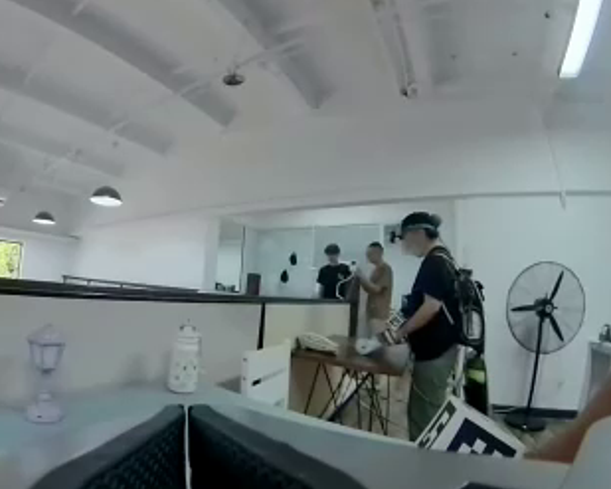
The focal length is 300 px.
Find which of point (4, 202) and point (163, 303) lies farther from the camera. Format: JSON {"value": "point (4, 202)"}
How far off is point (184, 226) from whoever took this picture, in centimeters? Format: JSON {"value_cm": 470}
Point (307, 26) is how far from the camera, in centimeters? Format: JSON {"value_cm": 276}
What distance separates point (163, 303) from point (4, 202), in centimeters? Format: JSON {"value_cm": 555}
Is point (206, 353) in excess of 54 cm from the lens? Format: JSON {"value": true}
